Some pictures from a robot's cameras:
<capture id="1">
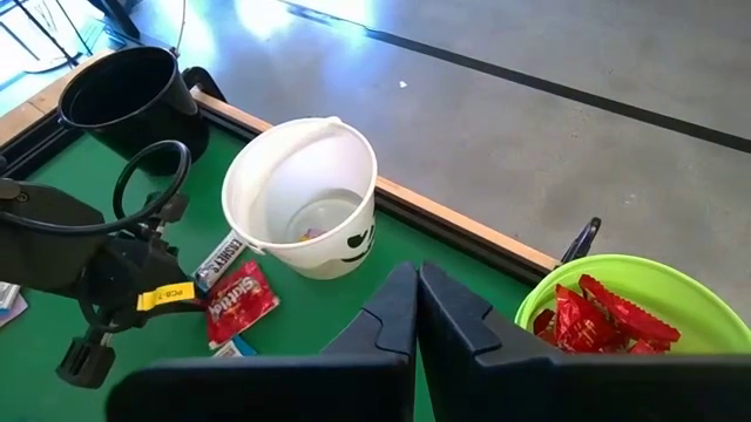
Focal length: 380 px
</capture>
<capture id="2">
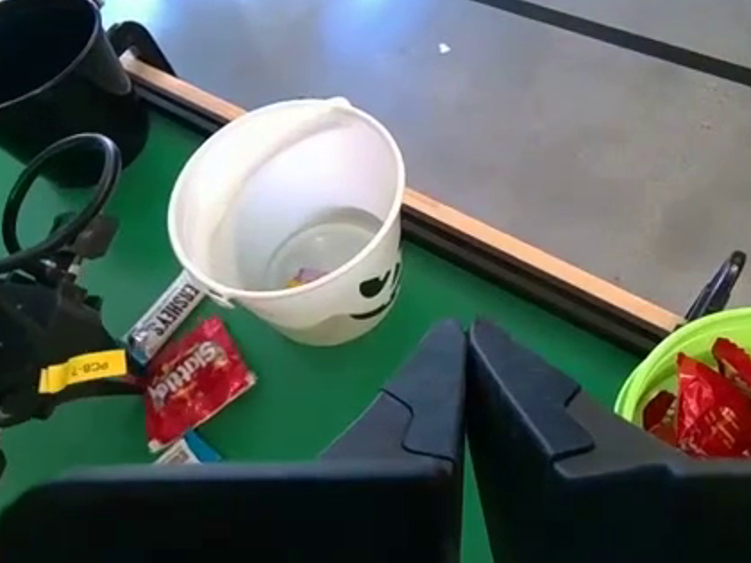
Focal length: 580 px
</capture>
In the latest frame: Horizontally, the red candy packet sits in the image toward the left.
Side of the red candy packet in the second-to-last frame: left.
